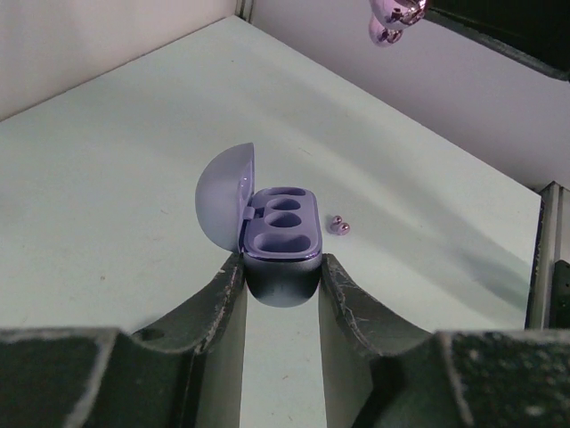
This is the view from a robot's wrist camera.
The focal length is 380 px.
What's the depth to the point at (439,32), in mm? about 679 millimeters
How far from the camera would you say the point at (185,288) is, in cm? about 41.5 centimeters
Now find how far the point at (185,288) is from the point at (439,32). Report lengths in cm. about 61.8 centimeters
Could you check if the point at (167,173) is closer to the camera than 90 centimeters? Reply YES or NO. YES
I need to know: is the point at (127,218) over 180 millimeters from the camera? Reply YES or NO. YES
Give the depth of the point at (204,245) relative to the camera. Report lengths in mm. about 452 millimeters
